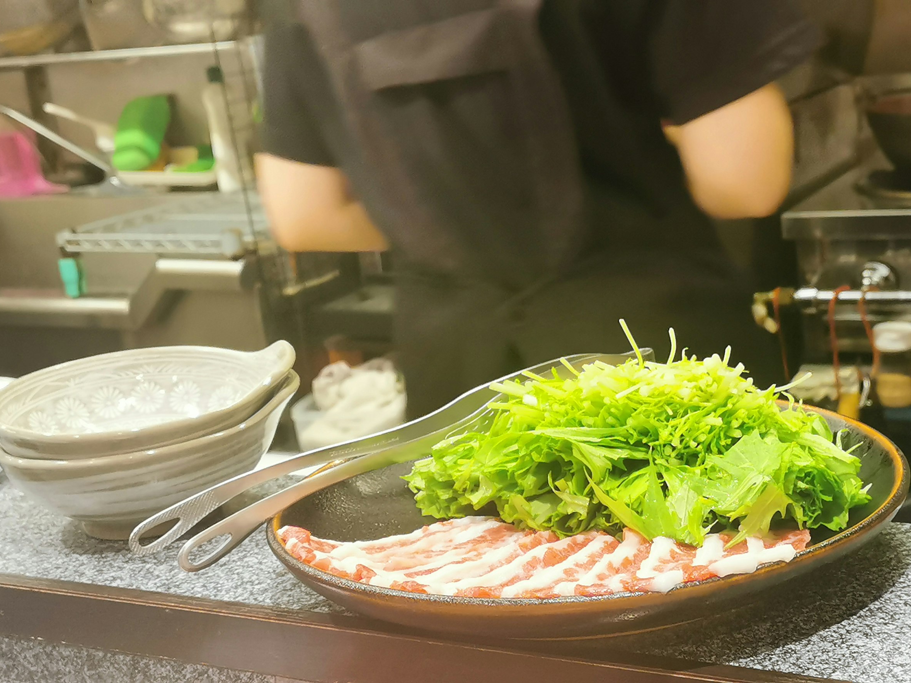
A straight line from the metal tongs at (348, 465) to the white ceramic bowl at (134, 398) would be 20.4 centimetres long.
Relative to the camera, point (341, 52) sits at a depth of 107.7 centimetres.
Straight-line distance, the mizuna greens at (646, 455) to the red and white striped meat at (533, 557): 6.3 centimetres.
As the crow flies, point (548, 106) to point (443, 180) is 10.8 centimetres.
Measured in 3D, the distance from point (341, 52) to point (485, 227) is 17.5 centimetres.
Along the camera's viewing axis, point (485, 227) is 107.6 centimetres out.
The z-distance from the camera to the mizuna greens at (646, 455) is 58.2 centimetres.
